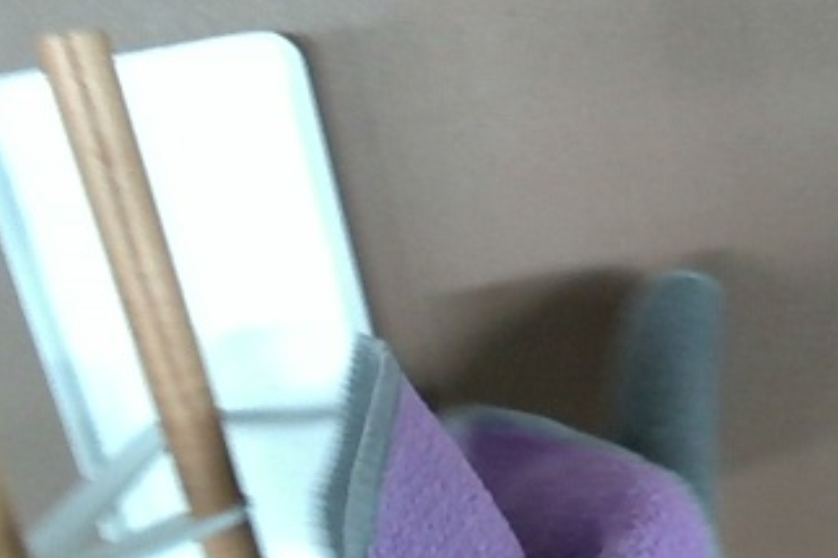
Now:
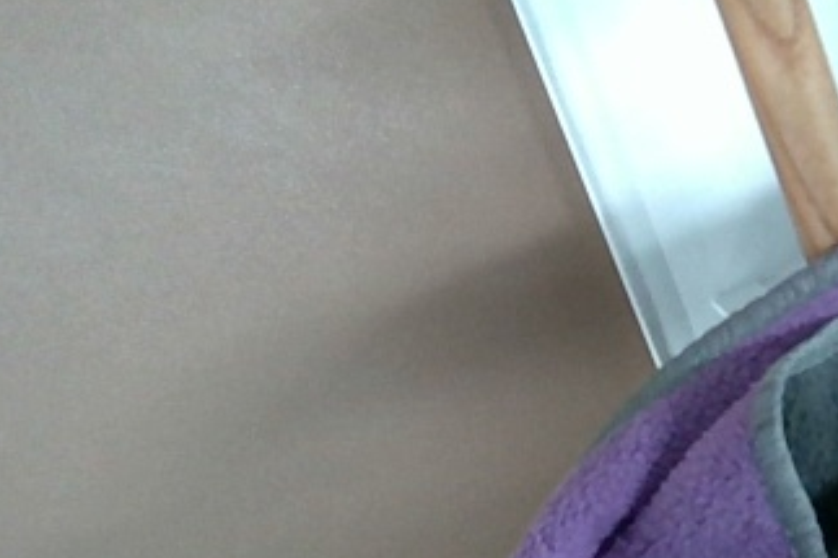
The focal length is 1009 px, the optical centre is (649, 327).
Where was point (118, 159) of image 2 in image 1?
out of view
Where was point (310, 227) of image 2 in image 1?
out of view
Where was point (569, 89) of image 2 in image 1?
[22, 218]
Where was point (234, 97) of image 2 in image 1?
out of view
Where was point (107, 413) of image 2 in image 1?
out of view
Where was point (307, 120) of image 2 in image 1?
out of view
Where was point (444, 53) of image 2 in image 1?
out of view
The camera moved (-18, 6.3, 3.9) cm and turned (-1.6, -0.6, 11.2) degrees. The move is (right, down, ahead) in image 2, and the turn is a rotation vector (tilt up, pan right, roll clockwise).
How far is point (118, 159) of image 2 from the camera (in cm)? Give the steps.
In image 1: out of view, so can't triangulate
Depth by eye ≈ 27.7 cm
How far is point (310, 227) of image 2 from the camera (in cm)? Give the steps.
In image 1: out of view, so can't triangulate
Depth by eye ≈ 29.0 cm
